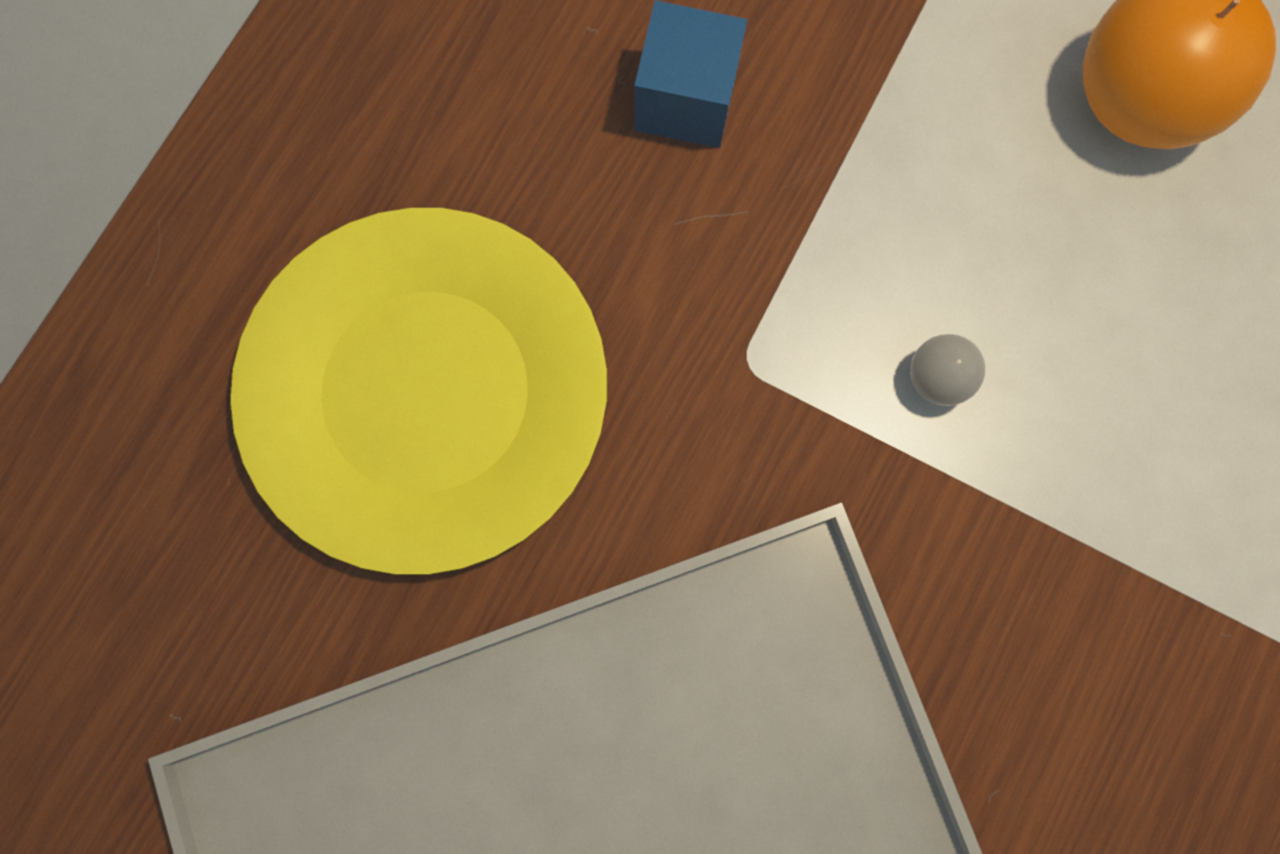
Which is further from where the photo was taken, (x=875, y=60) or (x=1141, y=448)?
(x=875, y=60)

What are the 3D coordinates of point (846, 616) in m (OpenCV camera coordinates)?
(0.088, 0.081, 0.422)

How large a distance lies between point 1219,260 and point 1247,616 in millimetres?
161

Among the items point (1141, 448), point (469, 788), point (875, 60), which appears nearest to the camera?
point (469, 788)

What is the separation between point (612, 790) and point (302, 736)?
0.131 meters

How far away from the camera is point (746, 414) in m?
0.440

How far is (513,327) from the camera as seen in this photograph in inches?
17.33

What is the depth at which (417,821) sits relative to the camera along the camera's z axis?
0.406m

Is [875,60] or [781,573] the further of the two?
[875,60]

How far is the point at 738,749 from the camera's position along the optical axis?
41.2 cm

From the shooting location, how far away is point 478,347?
440 millimetres

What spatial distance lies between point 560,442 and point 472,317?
7.1 centimetres

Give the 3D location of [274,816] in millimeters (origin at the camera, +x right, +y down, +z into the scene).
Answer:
(-150, 160, 406)

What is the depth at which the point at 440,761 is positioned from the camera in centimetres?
41.0

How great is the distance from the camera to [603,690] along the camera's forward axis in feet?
1.365

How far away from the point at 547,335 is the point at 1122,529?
266 millimetres

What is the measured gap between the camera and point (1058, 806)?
1.354 ft

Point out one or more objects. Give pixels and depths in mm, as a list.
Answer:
- ball (947, 369): 413 mm
- plate (418, 391): 436 mm
